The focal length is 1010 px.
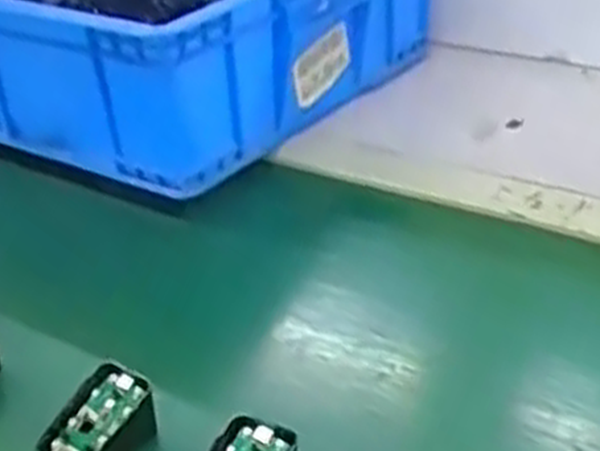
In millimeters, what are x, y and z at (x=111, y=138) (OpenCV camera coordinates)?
(-153, -70, 828)

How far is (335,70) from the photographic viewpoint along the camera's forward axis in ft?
3.091

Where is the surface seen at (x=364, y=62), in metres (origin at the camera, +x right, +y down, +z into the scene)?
(0.060, -0.152, 0.967)

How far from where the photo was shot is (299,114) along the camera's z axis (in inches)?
35.65

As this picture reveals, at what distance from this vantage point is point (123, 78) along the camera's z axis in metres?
0.803

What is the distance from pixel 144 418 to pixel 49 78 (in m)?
0.380

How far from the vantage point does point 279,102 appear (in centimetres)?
87.2

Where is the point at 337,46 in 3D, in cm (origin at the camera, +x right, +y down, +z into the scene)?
(3.4, -16.2, 94.2)

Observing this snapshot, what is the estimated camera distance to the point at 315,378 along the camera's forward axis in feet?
2.052

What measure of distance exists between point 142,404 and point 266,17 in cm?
38.2

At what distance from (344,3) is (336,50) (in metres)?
0.042

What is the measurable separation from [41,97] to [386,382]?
422mm

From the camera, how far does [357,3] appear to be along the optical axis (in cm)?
92.4

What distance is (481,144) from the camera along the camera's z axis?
859 millimetres

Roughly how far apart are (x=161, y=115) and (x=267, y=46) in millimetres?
108

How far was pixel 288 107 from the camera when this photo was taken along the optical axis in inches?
34.91

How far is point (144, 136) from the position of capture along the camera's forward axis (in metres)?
0.821

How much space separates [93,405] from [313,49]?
17.62 inches
